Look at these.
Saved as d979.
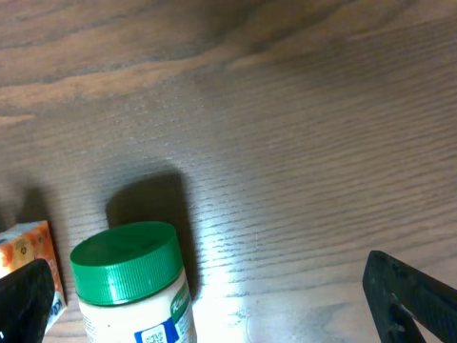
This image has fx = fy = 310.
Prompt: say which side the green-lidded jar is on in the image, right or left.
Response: Left.

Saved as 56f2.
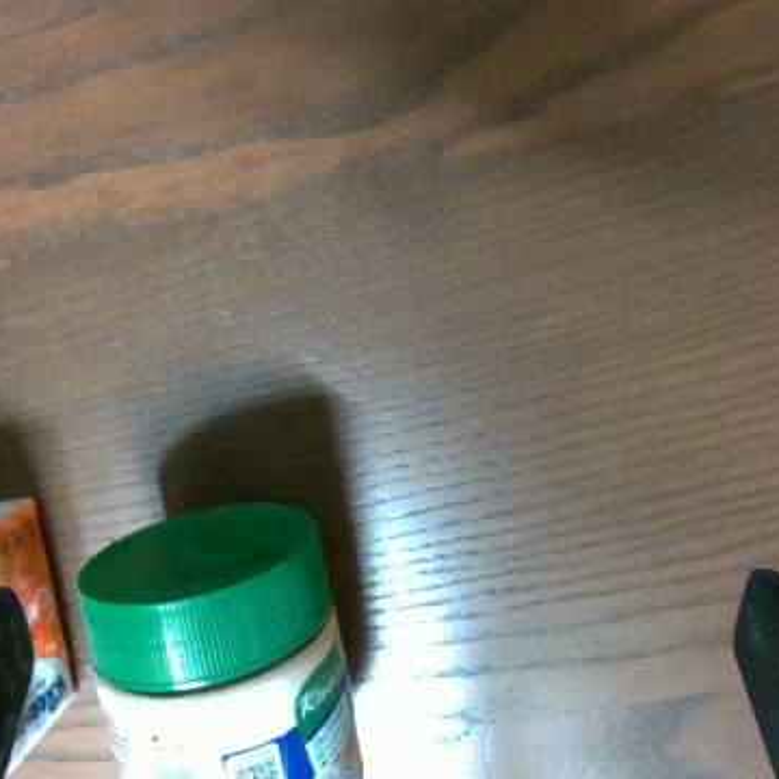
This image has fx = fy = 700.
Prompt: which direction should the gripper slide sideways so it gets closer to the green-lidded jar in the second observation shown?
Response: Left.

